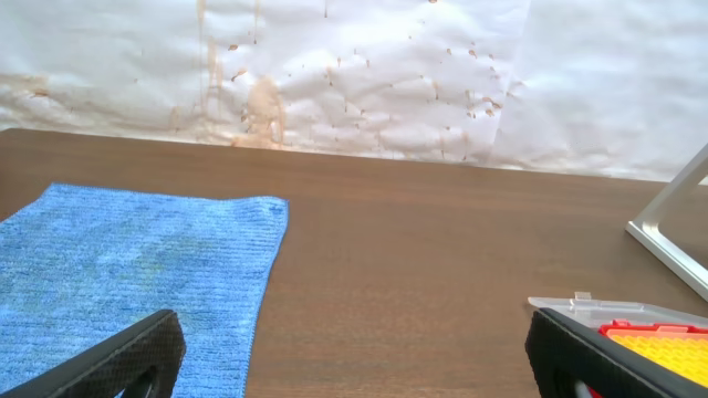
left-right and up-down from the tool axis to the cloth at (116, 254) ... 24 cm to the left, 13 cm down
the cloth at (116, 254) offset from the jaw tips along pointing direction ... 21 cm
